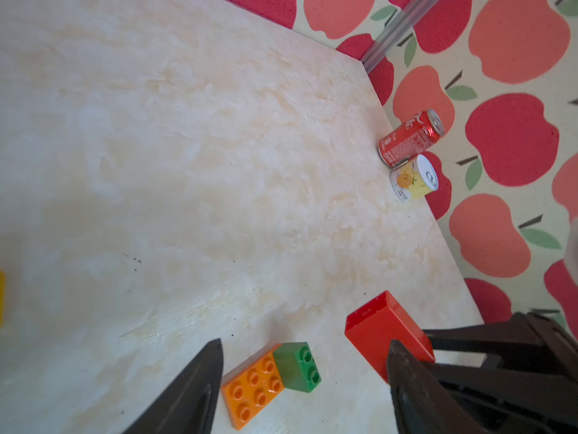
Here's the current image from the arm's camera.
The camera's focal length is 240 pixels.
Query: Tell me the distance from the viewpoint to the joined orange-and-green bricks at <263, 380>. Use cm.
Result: 21.9 centimetres.
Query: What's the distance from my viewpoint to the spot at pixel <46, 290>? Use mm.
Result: 175 millimetres.
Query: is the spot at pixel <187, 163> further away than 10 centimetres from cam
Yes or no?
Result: Yes.
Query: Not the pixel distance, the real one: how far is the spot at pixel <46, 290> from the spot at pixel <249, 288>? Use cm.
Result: 14.7 centimetres.
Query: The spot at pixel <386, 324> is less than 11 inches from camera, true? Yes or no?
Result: Yes.
